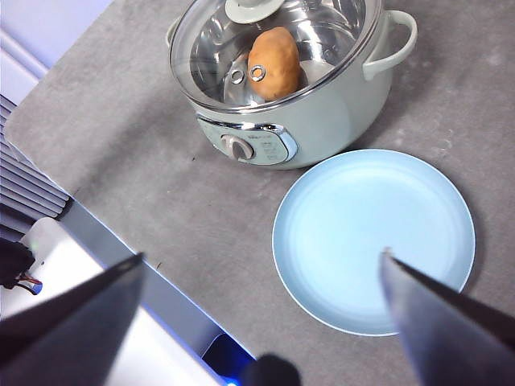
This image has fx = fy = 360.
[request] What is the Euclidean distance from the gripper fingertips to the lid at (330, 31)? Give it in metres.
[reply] Roughly 0.417 m
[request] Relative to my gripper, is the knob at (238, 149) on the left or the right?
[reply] Left
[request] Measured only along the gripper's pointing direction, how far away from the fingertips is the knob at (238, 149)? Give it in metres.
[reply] Roughly 0.276 m
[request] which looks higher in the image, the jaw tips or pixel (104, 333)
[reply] The jaw tips
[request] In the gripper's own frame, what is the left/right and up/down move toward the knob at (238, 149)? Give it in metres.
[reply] Left 0.027 m, down 0.029 m
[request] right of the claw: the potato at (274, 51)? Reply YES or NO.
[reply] YES
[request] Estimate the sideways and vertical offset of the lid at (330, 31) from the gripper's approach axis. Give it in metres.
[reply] Right 0.086 m, up 0.095 m
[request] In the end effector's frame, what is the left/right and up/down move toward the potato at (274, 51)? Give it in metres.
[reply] Right 0.013 m, up 0.071 m
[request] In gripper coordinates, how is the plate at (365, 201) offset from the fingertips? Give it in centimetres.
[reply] Right 11.6 cm, down 8.6 cm, forward 26.3 cm
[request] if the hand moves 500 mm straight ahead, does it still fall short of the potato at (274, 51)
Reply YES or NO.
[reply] NO
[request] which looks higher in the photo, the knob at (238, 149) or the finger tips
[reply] The knob at (238, 149)
